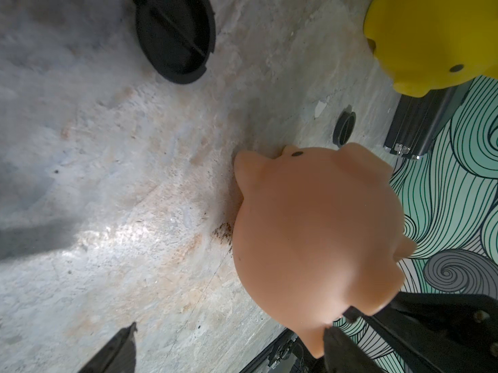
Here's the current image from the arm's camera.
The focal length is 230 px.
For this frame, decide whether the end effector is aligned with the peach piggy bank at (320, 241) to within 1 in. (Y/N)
N

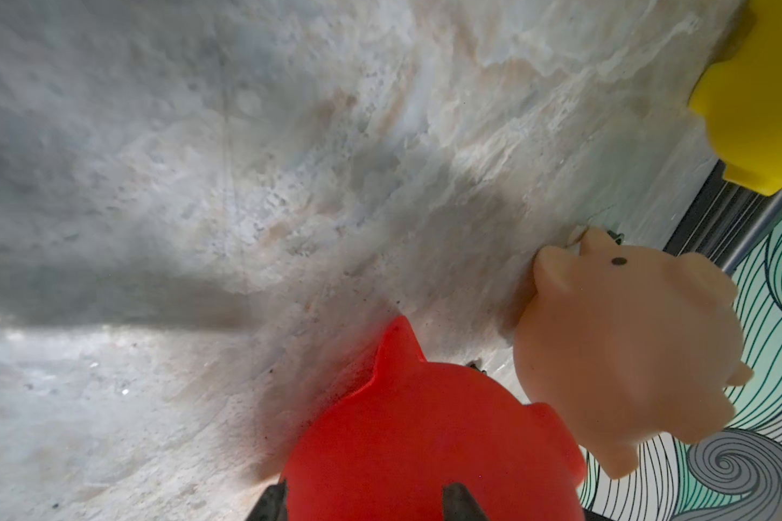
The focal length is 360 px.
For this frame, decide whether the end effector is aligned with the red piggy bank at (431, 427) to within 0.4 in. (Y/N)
N

